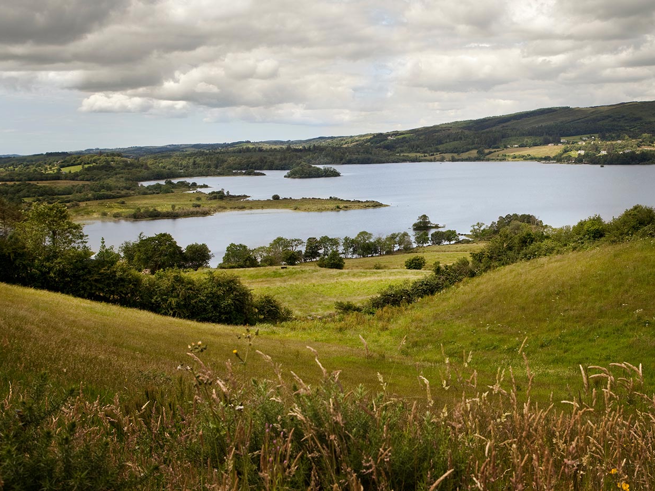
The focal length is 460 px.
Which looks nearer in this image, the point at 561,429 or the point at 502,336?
the point at 561,429

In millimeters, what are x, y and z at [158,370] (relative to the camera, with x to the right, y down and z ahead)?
(-2630, 1956, 7191)

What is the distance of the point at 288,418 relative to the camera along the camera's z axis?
2672 mm

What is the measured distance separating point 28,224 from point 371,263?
4760cm

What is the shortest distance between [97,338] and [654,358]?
15.3 m

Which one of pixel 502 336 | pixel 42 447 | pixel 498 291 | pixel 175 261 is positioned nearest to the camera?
pixel 42 447

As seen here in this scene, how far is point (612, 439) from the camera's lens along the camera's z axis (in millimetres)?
2530

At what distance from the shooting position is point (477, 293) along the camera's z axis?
2241 centimetres

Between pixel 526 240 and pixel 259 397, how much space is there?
2984 cm

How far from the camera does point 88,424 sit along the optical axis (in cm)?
336

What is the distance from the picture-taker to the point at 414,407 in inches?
98.8

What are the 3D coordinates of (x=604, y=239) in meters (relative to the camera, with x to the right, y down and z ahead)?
(14.43, -0.29, 23.82)

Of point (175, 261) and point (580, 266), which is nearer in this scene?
point (580, 266)

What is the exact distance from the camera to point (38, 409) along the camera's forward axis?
7.62 ft

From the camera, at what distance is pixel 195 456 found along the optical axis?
285 cm

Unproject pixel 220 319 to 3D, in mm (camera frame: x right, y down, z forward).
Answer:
(-6927, 4838, 29947)

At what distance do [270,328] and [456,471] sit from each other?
24.0 metres

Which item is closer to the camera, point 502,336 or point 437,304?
point 502,336

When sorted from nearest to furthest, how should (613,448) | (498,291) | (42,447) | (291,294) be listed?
(42,447)
(613,448)
(498,291)
(291,294)

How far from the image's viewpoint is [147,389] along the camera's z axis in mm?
4906

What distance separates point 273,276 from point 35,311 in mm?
39183

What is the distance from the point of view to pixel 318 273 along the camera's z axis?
2102 inches

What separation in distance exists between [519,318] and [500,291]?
9.99ft
